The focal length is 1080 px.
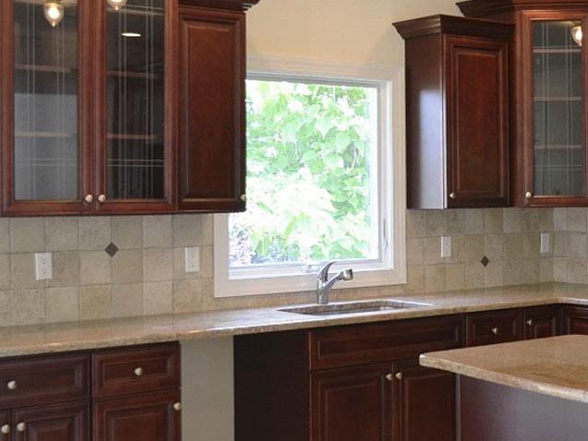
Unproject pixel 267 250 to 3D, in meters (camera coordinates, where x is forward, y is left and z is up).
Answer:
(5.41, 0.13, -0.15)

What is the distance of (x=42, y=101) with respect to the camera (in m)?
4.31

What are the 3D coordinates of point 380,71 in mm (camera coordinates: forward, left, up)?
(5717, -463, 797)

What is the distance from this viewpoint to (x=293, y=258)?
5512 mm

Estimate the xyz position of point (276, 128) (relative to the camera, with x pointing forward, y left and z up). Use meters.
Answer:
(5.42, 0.09, 0.46)

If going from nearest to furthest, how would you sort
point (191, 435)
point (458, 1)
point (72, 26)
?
point (72, 26) < point (191, 435) < point (458, 1)

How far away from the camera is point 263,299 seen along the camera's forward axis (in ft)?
17.4

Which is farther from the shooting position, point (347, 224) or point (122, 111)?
point (347, 224)

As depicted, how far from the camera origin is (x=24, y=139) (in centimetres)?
427

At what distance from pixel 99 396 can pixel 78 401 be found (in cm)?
8

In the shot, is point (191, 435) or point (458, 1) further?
point (458, 1)

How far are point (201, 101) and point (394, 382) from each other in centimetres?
155

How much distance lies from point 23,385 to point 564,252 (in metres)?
3.55

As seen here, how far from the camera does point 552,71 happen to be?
5738 mm

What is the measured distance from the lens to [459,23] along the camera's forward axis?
5555mm

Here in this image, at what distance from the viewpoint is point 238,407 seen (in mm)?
5217

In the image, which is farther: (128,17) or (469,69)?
(469,69)

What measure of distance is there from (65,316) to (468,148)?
2236 millimetres

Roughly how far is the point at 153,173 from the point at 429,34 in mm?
1827

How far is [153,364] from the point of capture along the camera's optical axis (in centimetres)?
436

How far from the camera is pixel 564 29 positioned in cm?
571

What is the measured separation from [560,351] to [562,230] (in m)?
2.95

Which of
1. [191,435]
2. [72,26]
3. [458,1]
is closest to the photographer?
[72,26]
